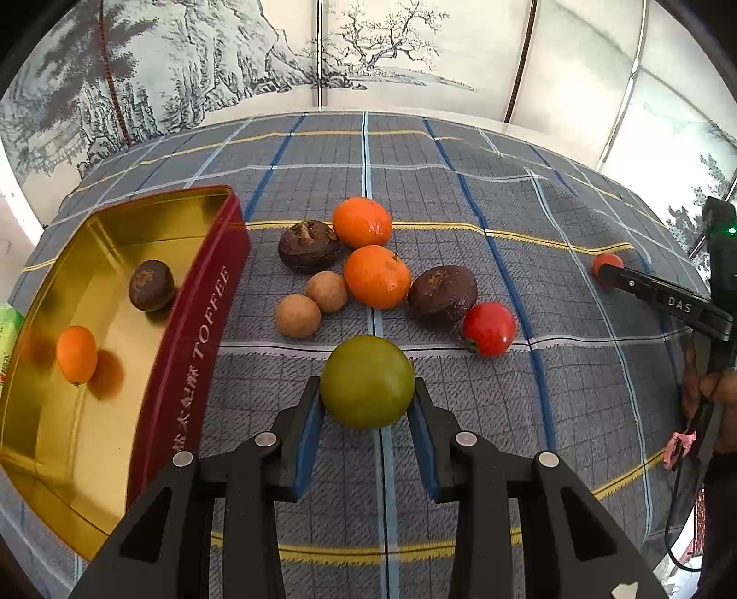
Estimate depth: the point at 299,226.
about 172 mm

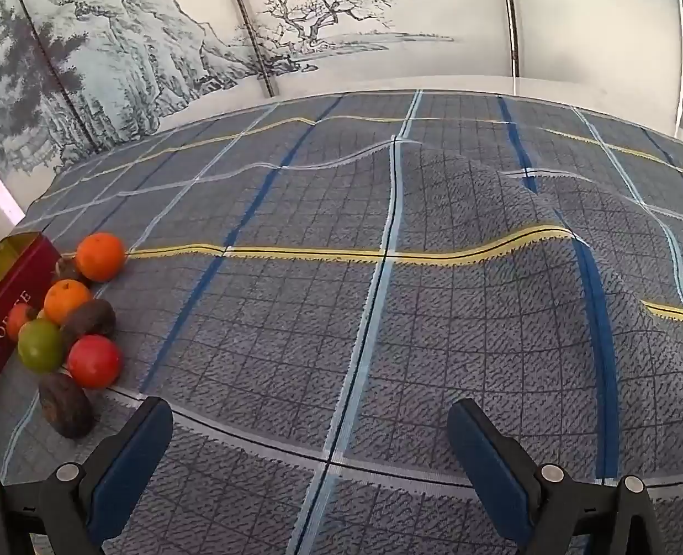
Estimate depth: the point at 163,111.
about 636 mm

